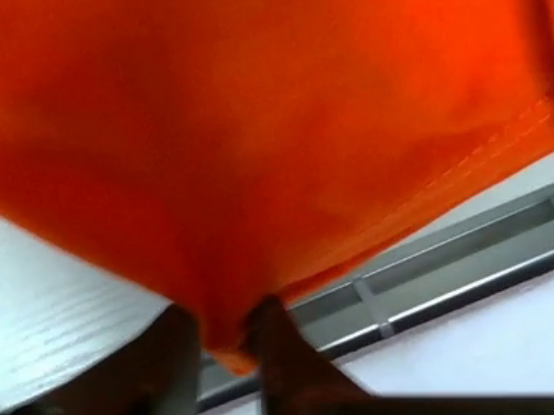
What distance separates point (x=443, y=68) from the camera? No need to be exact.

Point (x=443, y=68) sits about 0.11 m away.

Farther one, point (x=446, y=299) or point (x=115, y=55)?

It's point (x=446, y=299).

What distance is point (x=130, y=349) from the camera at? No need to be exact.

0.10 m from the camera.

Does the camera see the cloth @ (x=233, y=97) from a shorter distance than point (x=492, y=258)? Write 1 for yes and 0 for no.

1

